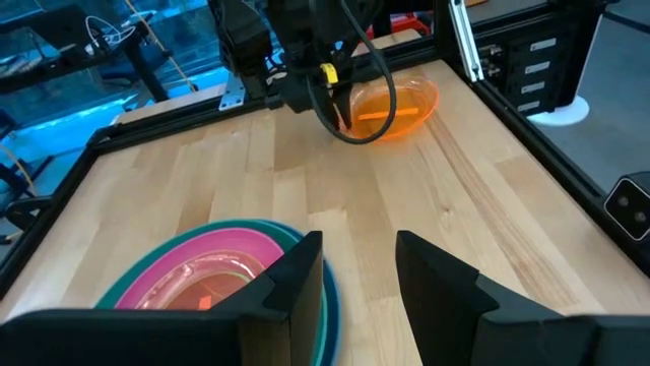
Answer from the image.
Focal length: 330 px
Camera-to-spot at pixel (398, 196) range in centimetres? ~39.4 cm
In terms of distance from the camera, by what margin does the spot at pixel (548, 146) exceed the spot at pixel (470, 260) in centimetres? ~7.0 cm
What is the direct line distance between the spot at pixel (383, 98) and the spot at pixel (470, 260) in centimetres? ~32.5 cm
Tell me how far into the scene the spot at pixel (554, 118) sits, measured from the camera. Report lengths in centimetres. ~156.7 cm
